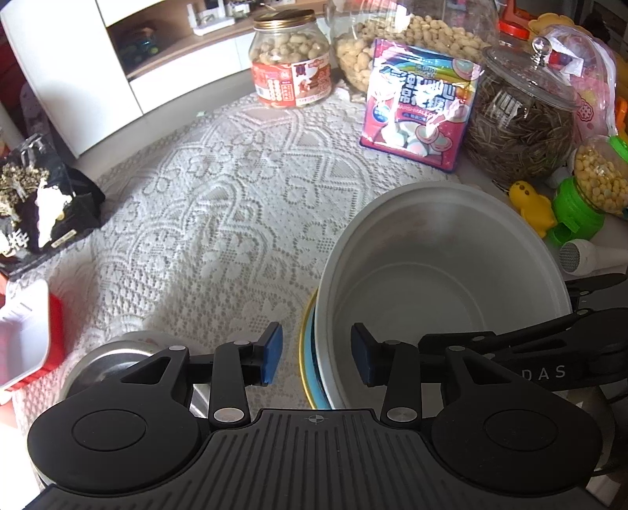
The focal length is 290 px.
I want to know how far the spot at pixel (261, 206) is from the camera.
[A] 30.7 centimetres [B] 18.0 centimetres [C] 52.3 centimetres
[A]
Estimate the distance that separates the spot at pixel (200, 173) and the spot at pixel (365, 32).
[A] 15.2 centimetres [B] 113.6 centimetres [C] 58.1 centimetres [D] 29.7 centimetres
[D]
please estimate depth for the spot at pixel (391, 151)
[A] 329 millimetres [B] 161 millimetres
[A]
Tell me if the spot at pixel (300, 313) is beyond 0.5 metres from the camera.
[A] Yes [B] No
[B]
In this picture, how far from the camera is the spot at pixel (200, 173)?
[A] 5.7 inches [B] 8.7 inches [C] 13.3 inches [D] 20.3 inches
[C]
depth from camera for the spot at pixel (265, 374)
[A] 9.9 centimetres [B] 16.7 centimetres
[A]
